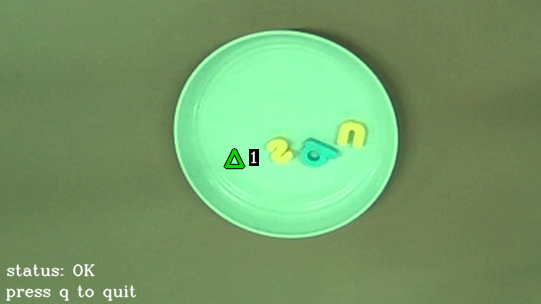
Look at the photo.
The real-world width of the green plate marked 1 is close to 7.9 inches.
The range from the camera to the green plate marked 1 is 21.4 inches.
